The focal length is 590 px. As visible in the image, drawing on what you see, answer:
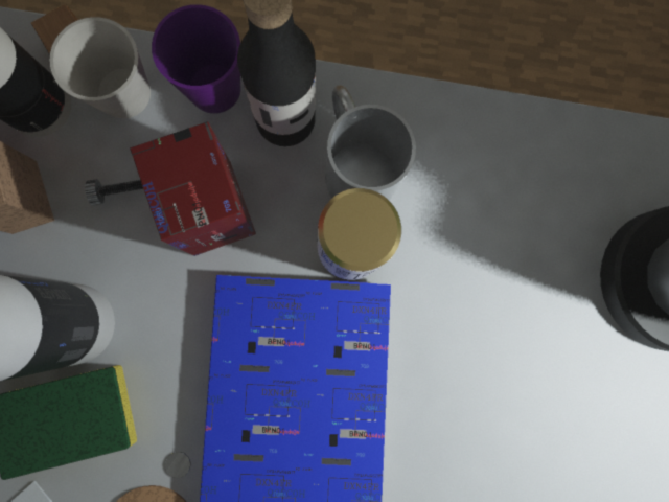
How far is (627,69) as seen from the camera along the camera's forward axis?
1569mm

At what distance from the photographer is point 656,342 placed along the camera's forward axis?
0.54 metres

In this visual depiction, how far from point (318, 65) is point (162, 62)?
6.29 inches

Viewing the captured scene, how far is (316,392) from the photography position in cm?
53.9

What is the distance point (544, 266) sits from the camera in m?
0.58

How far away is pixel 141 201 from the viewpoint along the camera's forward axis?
574mm

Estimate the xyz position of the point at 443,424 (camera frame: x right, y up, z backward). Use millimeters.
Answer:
(105, -166, -561)

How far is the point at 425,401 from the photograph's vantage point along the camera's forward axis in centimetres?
56.3

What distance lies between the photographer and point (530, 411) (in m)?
0.56

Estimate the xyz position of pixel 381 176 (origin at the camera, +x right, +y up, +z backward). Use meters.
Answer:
(0.046, 0.074, -0.580)

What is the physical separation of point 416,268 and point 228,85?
0.25 m

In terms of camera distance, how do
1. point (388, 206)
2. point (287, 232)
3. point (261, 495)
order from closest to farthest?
point (388, 206) → point (261, 495) → point (287, 232)

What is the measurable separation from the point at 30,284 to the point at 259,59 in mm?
233

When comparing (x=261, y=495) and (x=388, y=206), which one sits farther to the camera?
(x=261, y=495)

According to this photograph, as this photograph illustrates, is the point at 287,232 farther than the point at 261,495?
Yes

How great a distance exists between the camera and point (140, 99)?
0.56m

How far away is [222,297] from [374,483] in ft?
0.72
